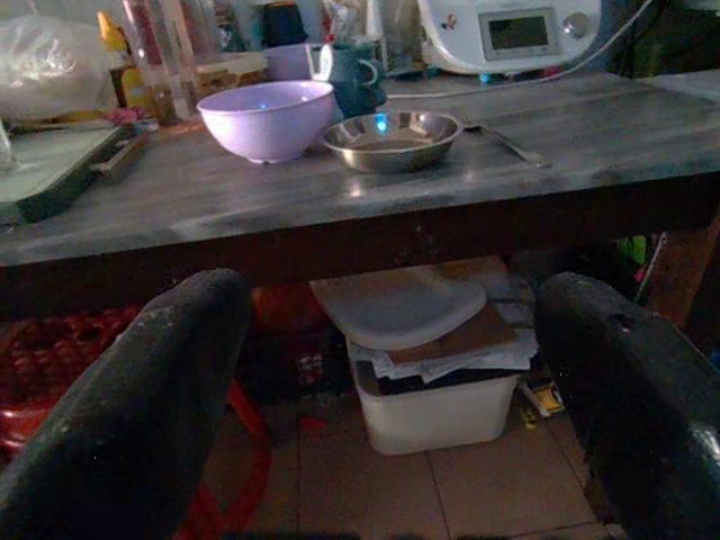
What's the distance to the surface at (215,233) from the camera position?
Approximately 37.5 cm.
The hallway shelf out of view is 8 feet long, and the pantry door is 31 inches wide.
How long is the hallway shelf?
8 feet
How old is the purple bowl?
The photo can't show how old the bowl is.
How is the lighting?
Dim and uneven
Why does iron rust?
Iron rusts because it reacts with oxygen and water to form iron oxides.
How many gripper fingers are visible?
Two
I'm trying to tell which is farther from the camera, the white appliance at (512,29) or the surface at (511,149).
The white appliance at (512,29) lies farther out.
